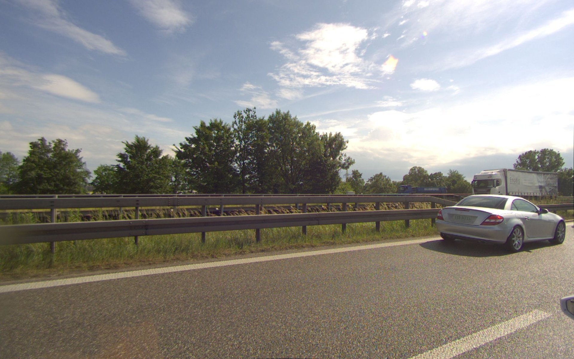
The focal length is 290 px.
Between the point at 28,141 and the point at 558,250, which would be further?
the point at 28,141

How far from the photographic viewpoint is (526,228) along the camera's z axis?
24.3 ft

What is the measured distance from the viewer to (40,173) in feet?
107

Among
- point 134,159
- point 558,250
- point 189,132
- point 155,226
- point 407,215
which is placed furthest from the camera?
point 134,159

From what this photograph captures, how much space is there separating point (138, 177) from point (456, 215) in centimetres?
3536

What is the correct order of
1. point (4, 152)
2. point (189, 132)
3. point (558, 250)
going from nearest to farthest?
point (558, 250)
point (189, 132)
point (4, 152)

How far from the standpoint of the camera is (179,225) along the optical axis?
5983 millimetres

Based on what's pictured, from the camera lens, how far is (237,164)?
1374 inches

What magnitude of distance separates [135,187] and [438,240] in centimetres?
3698

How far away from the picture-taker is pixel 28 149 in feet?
109

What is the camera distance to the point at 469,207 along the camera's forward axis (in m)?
6.98

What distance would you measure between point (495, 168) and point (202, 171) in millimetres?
34203

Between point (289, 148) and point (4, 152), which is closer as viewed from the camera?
point (289, 148)

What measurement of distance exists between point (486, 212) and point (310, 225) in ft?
14.1

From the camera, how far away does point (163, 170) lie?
35.6 metres

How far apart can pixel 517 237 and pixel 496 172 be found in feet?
108

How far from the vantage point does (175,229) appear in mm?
5926

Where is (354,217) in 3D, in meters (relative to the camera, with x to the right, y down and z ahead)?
(1.81, 0.96, 8.20)

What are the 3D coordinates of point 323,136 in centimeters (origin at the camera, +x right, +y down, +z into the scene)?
(459, -568, 3898)

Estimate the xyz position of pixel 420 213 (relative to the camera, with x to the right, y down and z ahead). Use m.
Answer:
(4.22, 0.99, 9.48)

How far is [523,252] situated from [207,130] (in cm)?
2803

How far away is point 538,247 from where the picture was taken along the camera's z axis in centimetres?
721

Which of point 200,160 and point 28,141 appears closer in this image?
point 200,160
